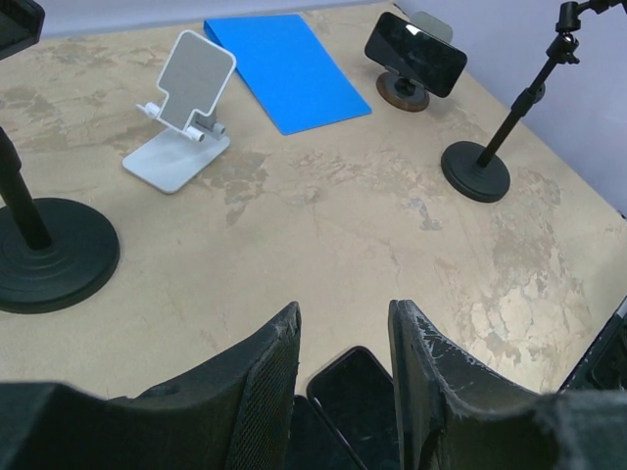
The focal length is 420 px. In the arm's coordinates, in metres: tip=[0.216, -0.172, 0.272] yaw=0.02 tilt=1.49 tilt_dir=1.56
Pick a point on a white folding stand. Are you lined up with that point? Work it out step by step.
White folding stand: pixel (184, 108)
Going straight down, the gripper lands at: (263, 451)
Error right in the picture ≈ -0.135 m
Error up in the picture ≈ 0.295 m
Picture right, in the arm's axes = (cos(yaw), sin(yaw)) = (cos(0.02), sin(0.02)) = (1.000, 0.020)
Picture up, in the arm's axes = (-sin(yaw), cos(yaw)) = (-0.020, 1.000)
Move = error right × picture right + error up × picture up = -0.135 × (1.000, 0.020) + 0.295 × (-0.020, 1.000) = (-0.141, 0.292) m
Goal = tip + move = (0.216, -0.172) + (-0.141, 0.292) = (0.075, 0.120) m
Length of the move = √((-0.141)² + 0.292²) = 0.324 m
Lined up (within 0.02 m)? 0.324 ≥ 0.02, so no
